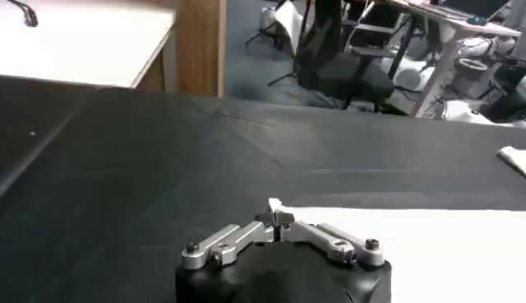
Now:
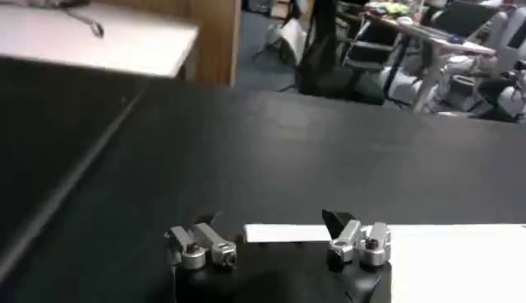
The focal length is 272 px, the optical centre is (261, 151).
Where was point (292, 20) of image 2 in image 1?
[287, 2]
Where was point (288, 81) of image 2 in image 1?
[286, 69]
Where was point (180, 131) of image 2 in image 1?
[118, 193]
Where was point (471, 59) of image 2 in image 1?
[487, 42]
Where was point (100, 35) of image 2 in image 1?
[33, 23]
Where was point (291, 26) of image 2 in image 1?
[286, 9]
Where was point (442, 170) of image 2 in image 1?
out of view
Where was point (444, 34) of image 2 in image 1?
[462, 14]
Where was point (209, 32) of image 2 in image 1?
[191, 17]
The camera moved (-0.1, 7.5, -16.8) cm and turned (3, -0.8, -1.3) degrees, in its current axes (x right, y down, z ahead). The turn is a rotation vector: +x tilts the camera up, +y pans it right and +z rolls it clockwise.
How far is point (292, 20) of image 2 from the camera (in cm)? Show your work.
Match in image 1: (287, 2)
Lens distortion: small
With the camera's turn undone = (287, 2) rotated by (-3, 0.8, 1.3) degrees = (293, 20)
Parallax in x = 293 − 292 = 1 px, too small to triangulate
Depth ≈ 335.6 cm
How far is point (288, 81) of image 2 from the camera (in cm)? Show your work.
Match in image 1: (286, 69)
Lens distortion: small
With the camera's turn undone = (286, 69) rotated by (-3, 0.8, 1.3) degrees = (291, 85)
Parallax in y = 85 − 81 = 4 px, too small to triangulate
Depth ≈ 292.4 cm
